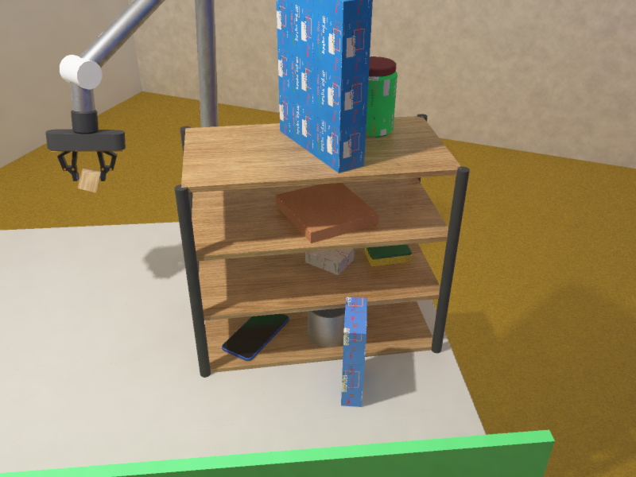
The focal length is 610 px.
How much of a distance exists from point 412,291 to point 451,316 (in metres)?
1.51

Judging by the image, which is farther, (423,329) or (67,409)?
(423,329)

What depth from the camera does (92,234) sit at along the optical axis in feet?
5.49

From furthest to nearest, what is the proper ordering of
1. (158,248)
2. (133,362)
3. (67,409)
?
(158,248), (133,362), (67,409)

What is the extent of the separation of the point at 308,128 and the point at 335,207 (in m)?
0.17

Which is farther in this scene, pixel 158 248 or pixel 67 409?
pixel 158 248

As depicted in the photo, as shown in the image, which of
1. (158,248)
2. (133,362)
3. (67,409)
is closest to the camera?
(67,409)

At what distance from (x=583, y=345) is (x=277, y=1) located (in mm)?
2046

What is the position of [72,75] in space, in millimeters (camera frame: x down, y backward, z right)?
(-297, -1119, -447)

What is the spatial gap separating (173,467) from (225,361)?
43.1 centimetres

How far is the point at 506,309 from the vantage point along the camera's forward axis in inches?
106.78

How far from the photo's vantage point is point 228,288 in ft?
4.05

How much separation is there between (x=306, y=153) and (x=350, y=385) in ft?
1.43

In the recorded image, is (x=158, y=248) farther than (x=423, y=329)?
Yes

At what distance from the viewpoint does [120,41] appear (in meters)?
1.16

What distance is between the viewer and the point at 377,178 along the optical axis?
1057mm

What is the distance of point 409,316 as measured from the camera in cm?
137.9

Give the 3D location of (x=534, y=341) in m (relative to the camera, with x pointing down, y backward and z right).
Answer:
(0.426, -2.542, 0.896)

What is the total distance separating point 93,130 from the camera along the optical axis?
3.842 feet

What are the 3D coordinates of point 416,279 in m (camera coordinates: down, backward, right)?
(0.084, -1.266, 0.204)

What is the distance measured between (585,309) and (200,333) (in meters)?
2.09

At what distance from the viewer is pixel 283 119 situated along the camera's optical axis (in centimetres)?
117.9

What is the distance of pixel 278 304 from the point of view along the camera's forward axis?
47.02 inches
